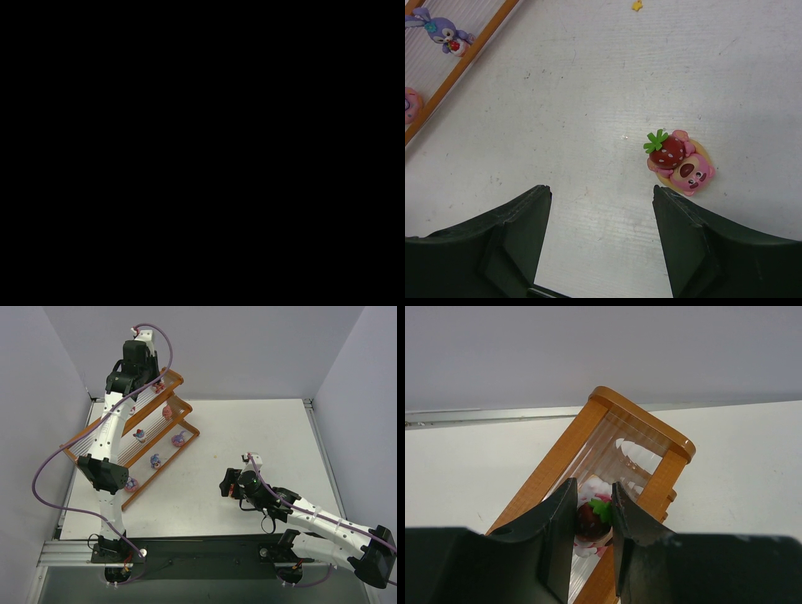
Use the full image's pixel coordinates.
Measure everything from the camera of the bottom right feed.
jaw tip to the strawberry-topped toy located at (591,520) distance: 2 cm
